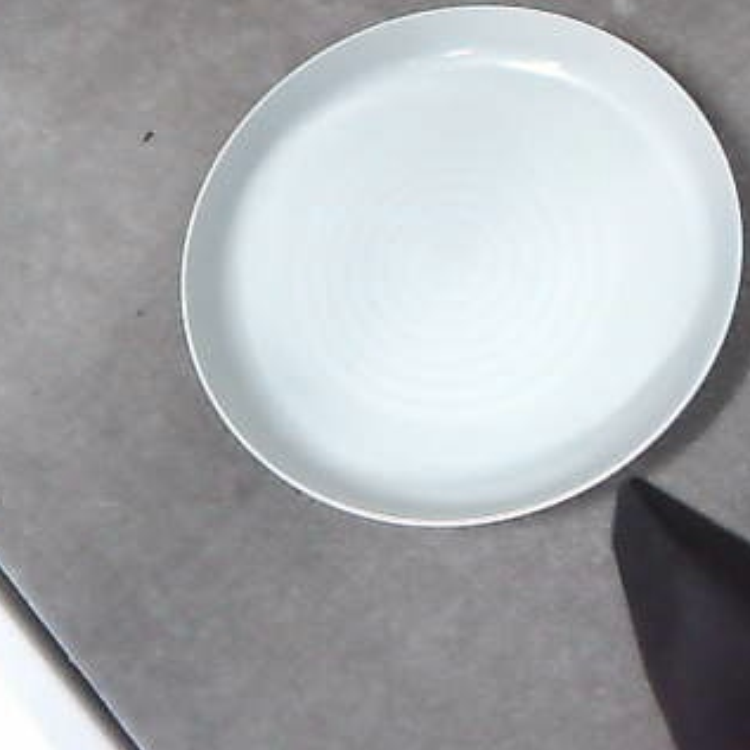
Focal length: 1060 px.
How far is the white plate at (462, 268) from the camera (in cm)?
35.3
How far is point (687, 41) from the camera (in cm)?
37.2
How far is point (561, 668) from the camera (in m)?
0.311
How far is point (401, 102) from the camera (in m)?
0.396
